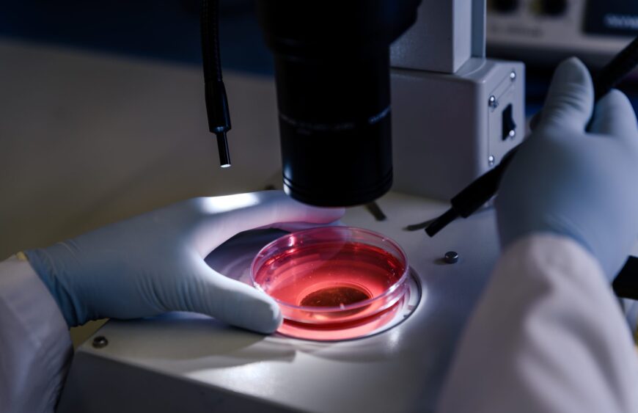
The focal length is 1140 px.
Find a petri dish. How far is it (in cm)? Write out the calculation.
Pixel: (331, 276)
Endpoints: (251, 276), (408, 276)
Size in pixels = 408 - 251 = 157 px
Actual size: about 9.2 cm
Distance from the camera = focal length * actual size / size in pixels = 1140 * 9.2 / 157 = 66.8 cm
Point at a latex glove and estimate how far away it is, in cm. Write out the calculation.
Pixel: (168, 261)
Endpoints: (47, 285), (342, 215)
Size in pixels = sqrt((342 - 47)^2 + (285 - 215)^2) = 303 px
Actual size: about 17.1 cm
Distance from the camera = focal length * actual size / size in pixels = 1140 * 17.1 / 303 = 64.3 cm
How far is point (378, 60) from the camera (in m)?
0.538
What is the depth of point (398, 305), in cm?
63.7
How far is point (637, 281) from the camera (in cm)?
58.4
